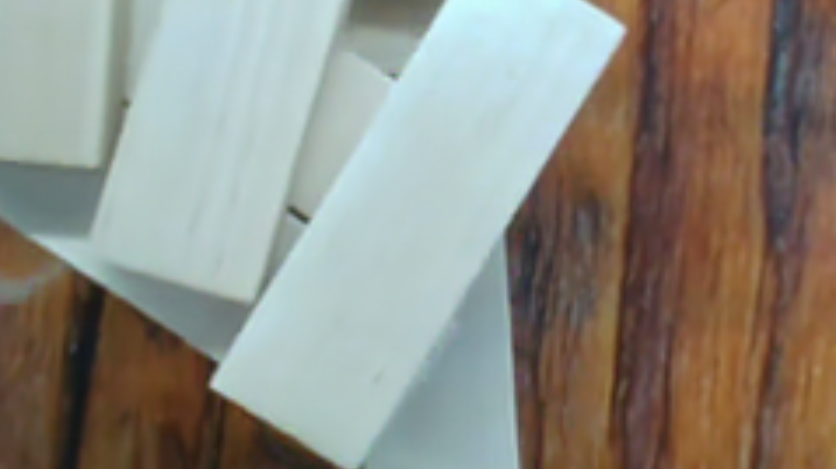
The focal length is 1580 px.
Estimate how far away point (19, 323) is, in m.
0.313
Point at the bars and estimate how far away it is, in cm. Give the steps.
Position in the image: (236, 5)
Opposite edges: (163, 8), (335, 57)
Span in the image = sqrt((335 - 163)^2 + (57 - 8)^2) = 179 px
Physical span: about 2.5 cm
Distance = focal length * physical span / span in the image = 1580 * 2.5 / 179 = 22.1 cm
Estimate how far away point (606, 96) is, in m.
0.320
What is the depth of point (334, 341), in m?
0.225
